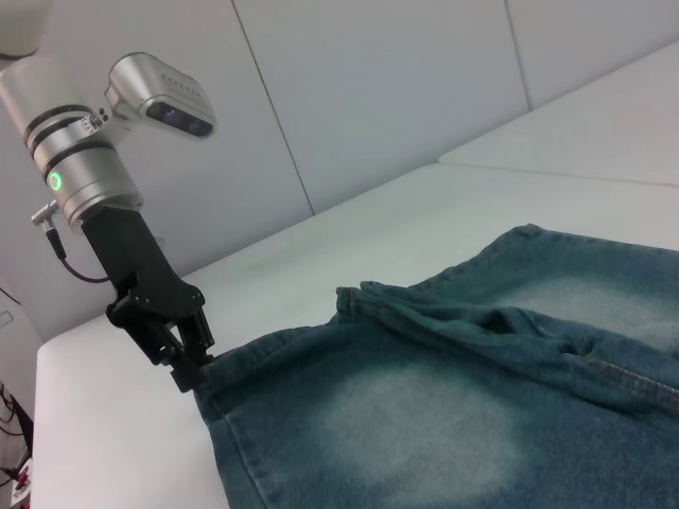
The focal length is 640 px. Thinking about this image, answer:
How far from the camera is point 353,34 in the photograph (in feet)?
2.91

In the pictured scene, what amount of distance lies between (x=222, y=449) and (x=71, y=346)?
402mm

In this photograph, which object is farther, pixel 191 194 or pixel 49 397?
pixel 191 194

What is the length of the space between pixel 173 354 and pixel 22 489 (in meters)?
1.73

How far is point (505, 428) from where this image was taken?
1.191 feet

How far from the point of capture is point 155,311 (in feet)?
1.53

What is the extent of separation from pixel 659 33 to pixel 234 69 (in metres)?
0.71

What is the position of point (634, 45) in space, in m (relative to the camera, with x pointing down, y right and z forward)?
(-0.346, 0.474, 1.062)

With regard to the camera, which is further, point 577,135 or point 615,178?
point 577,135

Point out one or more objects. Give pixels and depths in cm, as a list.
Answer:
- pale wall [372,85]: 91.5 cm

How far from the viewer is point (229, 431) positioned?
46.1 centimetres

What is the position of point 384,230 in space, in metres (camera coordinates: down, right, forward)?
(-0.030, 0.046, 0.751)

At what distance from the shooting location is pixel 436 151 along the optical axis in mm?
979

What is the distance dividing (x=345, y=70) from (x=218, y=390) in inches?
21.44

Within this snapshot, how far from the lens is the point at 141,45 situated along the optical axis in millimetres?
793

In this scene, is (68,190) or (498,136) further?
(498,136)

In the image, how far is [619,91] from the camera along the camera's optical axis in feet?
3.11

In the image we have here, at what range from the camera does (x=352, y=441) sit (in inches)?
15.83
